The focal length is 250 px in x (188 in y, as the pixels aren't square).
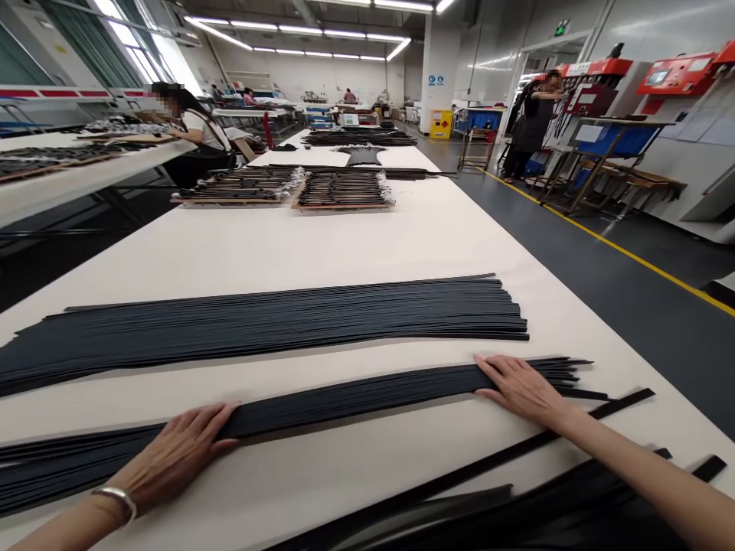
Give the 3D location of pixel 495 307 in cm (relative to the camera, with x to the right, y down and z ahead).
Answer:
(29.3, 10.1, 51.9)

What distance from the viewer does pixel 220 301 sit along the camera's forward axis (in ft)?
1.876

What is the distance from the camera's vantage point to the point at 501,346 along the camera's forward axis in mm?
438

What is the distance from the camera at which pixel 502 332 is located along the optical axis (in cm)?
46.2

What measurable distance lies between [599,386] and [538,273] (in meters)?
0.380

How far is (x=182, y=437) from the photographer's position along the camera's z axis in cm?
37.6

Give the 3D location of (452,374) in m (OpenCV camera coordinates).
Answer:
(0.148, 0.230, 0.406)

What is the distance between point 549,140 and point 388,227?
3.565 m

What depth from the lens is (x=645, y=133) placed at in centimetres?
170.2

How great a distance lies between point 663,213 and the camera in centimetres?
201.2

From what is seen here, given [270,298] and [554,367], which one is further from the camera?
[270,298]

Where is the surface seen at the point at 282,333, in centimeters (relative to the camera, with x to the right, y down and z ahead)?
(-16.4, 15.4, 54.5)

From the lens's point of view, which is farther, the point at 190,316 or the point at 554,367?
the point at 190,316

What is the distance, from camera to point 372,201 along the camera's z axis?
1.049 m

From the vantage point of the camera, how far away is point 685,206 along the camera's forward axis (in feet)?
5.973

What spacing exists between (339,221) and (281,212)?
248 millimetres

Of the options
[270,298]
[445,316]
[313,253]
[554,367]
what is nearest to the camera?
[554,367]

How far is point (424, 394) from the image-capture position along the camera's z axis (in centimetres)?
39.4

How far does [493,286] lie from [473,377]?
0.303m

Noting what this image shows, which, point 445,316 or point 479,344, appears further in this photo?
point 445,316

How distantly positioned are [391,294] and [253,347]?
0.992 feet

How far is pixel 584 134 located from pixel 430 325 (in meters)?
2.831

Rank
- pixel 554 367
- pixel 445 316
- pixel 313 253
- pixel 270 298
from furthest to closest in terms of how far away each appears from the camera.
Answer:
pixel 313 253 > pixel 270 298 > pixel 445 316 > pixel 554 367
